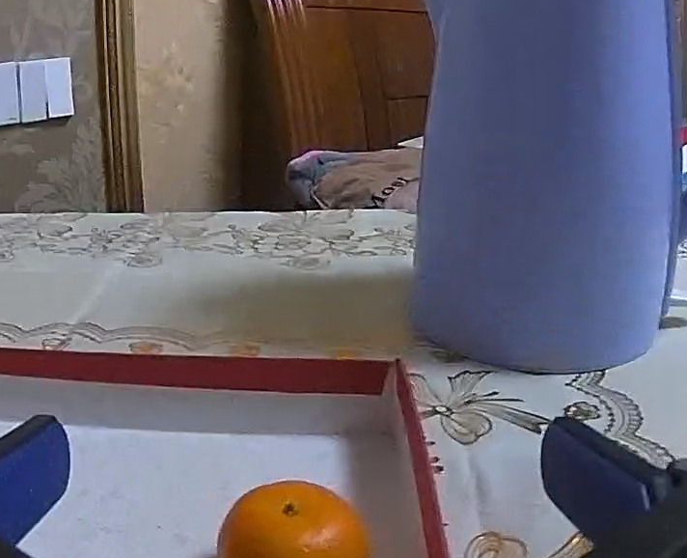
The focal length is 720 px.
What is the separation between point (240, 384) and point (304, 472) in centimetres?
4.6

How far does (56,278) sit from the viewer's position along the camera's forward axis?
478mm

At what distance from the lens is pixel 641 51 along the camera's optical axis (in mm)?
327

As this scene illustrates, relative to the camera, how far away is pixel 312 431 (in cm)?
29.4

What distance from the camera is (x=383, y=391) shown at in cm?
29.0

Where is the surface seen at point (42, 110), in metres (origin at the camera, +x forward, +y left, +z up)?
(0.986, 0.447, 0.250)

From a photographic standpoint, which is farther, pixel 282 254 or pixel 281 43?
pixel 281 43

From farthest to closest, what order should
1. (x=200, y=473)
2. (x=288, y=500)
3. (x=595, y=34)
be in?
1. (x=595, y=34)
2. (x=200, y=473)
3. (x=288, y=500)

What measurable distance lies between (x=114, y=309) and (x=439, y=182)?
0.691 ft

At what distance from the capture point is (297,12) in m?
1.221

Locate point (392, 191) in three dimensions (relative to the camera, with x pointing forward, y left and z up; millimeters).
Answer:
(1073, -73, 131)

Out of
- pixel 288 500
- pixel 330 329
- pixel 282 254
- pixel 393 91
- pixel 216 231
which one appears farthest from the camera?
pixel 393 91

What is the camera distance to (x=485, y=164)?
0.356 m

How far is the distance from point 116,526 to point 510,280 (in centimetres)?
22.2

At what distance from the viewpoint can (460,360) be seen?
373 millimetres

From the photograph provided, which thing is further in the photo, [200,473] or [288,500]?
[200,473]

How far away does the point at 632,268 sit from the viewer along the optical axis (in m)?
0.355

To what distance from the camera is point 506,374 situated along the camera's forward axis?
0.358 meters

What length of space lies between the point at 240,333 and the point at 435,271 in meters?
0.113

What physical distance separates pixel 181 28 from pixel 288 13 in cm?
19.1

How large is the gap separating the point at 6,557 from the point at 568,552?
0.205m

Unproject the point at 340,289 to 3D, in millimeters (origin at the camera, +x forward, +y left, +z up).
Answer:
(467, 2, -6)

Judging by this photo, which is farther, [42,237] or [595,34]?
[42,237]
